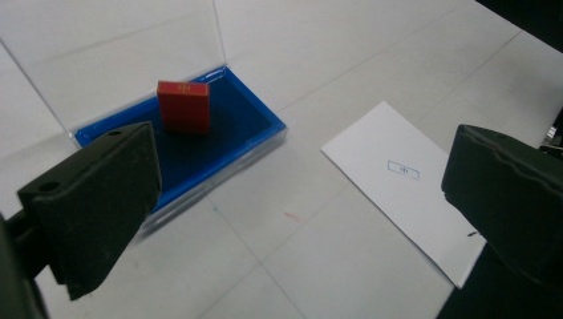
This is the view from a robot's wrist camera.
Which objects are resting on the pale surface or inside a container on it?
Blue-based clear container, red block, white paper.
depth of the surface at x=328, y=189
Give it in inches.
9.3
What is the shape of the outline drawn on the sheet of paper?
A small rectangle.
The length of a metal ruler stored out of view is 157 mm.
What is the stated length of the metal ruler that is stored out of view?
157 mm.
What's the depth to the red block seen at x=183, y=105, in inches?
7.6
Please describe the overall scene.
A clear-sided container with a blue base stands on a pale surface, and a red block is inside it. A white sheet of paper with a small drawn mark lies to the right. Dark gripper fingers are visible at the left and right sides of the view.
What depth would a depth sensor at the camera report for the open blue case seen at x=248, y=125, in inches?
9.2
